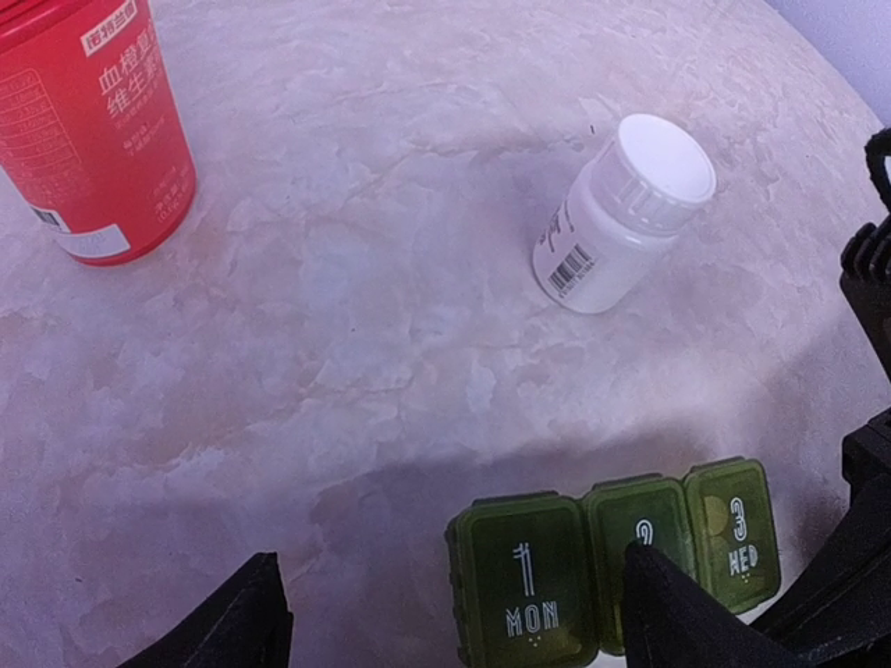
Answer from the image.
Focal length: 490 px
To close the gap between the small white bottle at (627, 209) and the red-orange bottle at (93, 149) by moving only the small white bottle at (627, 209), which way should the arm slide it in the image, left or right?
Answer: Left
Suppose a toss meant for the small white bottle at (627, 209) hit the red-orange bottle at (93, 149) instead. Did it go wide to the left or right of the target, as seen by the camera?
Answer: Left
